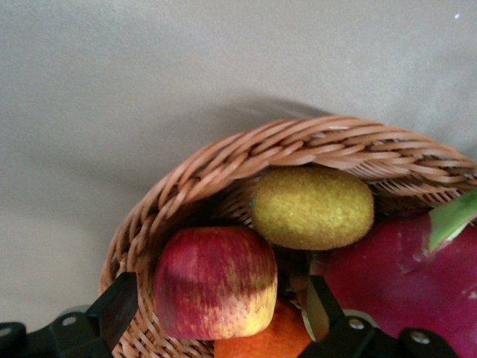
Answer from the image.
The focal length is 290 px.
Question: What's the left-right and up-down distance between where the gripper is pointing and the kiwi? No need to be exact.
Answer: right: 5 cm, up: 5 cm

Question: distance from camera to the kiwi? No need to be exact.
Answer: ~14 cm

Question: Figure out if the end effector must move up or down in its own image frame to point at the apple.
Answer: up

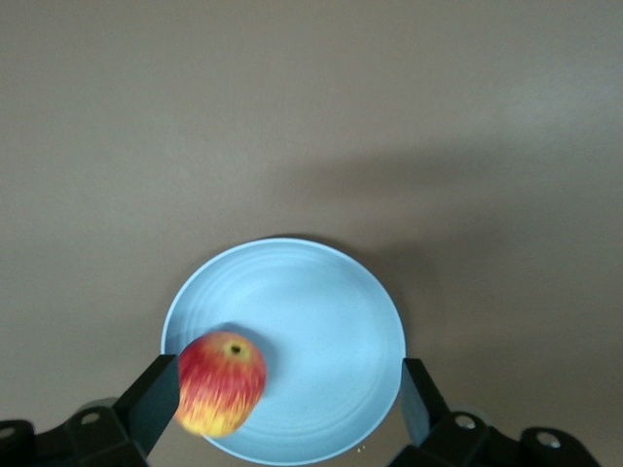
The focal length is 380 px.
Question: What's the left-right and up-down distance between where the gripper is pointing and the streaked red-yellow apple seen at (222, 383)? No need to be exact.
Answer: left: 5 cm, down: 4 cm

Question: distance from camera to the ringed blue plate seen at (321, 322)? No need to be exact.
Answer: ~32 cm

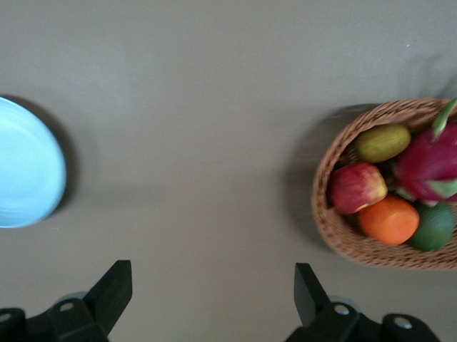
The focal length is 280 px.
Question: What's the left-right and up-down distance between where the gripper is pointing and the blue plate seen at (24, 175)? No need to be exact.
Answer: left: 30 cm, up: 4 cm

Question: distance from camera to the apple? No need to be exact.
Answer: ~35 cm

